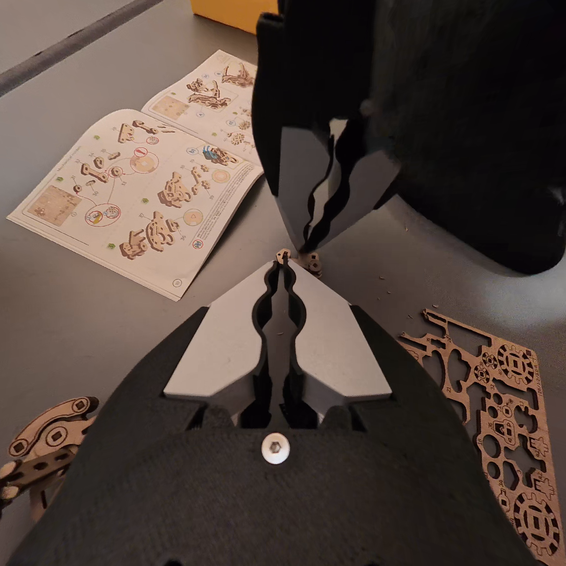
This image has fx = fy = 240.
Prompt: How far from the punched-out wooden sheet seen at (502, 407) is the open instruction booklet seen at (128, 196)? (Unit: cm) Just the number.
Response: 32.3

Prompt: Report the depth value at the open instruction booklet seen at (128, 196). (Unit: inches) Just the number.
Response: 7.4

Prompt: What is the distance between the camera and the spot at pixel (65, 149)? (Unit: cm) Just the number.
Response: 20.5

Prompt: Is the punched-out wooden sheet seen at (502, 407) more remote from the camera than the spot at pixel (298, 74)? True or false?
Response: True.

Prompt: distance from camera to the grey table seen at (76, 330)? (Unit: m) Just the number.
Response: 0.152

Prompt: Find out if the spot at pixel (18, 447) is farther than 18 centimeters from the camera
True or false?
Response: False.

